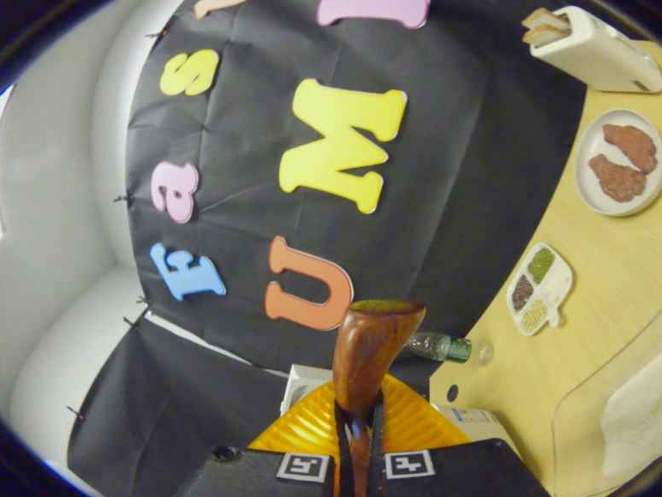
**For this image, is the camera closer to the surface at (399,322) or not, when compared with the surface at (474,369)?**
Yes.

**How far does the surface at (399,322) sit from the spoon at (370,350) (centimetres)?**
Around 1.6 centimetres.

**Estimate the true distance between the surface at (135,237) and the surface at (480,265). Report lengths in centimetres.**
Around 137.1 centimetres.

